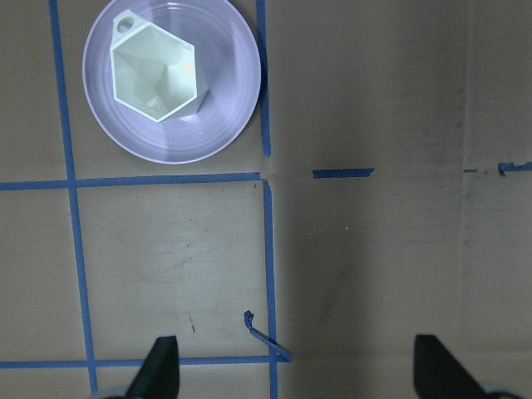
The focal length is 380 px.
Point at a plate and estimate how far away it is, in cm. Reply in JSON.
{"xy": [213, 25], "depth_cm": 43.7}
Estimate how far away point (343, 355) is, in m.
0.505
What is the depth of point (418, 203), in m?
0.474
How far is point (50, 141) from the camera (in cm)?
46.8
